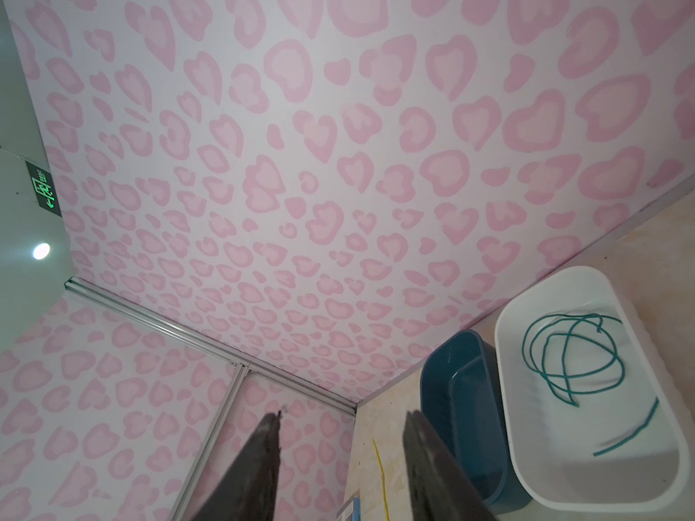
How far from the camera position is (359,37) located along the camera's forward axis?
0.37 meters

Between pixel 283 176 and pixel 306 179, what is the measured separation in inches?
1.74

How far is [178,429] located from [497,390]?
80.2 centimetres

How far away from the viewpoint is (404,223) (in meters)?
0.52

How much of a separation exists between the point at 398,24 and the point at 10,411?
3.556 ft

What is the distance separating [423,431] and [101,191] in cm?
80.8

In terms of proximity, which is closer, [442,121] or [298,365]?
[442,121]

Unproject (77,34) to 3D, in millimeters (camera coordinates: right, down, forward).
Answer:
(-413, -324, 436)

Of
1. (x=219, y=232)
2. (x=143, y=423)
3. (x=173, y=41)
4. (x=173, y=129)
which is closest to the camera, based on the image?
(x=173, y=41)

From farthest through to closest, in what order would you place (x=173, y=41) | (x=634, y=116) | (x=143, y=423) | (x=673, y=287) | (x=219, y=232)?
1. (x=143, y=423)
2. (x=219, y=232)
3. (x=173, y=41)
4. (x=634, y=116)
5. (x=673, y=287)

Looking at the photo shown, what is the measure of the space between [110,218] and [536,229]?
0.89 metres

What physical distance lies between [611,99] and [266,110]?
45.1cm

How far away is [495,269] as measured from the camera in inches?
21.26

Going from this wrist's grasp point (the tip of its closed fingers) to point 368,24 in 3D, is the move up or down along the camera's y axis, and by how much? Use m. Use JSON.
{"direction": "up", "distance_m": 0.320}

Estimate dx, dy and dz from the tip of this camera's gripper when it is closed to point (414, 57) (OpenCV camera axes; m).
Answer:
(0.086, -0.288, 0.274)

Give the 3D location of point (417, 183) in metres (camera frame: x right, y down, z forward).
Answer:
(0.111, -0.115, 0.470)

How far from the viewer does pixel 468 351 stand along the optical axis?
549 millimetres

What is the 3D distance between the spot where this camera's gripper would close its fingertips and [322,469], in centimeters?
95.4

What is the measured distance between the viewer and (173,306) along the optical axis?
2.796ft

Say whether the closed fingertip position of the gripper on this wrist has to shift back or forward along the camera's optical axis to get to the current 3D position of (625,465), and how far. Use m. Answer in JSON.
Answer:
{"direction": "forward", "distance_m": 0.211}

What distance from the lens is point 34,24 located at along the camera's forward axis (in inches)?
17.32

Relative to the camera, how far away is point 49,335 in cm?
76.5

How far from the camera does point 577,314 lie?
413 mm

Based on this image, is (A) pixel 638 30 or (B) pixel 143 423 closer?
(A) pixel 638 30

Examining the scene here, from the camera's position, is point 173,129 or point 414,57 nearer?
point 414,57

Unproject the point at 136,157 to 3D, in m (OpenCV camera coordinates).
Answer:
(-0.411, -0.187, 0.556)

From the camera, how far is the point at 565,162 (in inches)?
16.00
